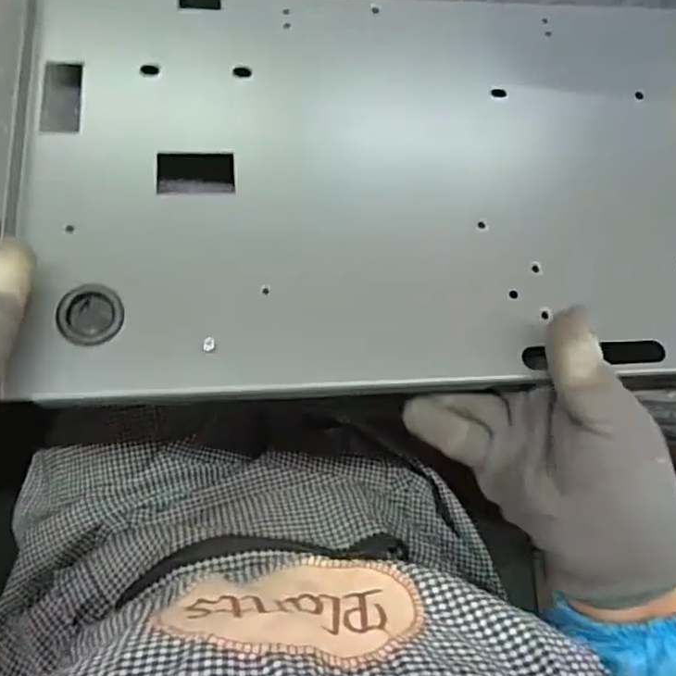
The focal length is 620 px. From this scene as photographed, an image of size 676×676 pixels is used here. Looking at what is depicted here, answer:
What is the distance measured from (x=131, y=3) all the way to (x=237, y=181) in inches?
5.09

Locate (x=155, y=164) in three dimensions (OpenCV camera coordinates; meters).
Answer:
(-0.095, -0.090, 0.312)

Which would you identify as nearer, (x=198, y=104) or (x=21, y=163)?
(x=21, y=163)

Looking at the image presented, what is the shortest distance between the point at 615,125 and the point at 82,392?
0.33m

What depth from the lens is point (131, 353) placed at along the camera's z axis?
297 millimetres

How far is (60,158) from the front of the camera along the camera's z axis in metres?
0.30

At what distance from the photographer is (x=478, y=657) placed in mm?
262

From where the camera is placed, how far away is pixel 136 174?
309 mm

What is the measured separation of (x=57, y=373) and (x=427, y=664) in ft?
0.66

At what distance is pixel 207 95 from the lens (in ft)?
1.08

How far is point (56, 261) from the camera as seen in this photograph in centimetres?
28.5

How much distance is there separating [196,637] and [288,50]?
301 millimetres

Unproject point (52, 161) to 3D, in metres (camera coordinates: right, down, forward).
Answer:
(-0.144, -0.089, 0.300)

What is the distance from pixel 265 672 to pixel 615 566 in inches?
6.79

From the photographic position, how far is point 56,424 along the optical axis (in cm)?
51.4

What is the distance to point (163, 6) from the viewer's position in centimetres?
34.5

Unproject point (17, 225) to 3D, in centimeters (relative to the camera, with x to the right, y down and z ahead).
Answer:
(-15.4, -5.4, 28.6)

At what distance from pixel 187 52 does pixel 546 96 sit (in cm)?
20.9

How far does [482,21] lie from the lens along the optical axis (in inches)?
14.90
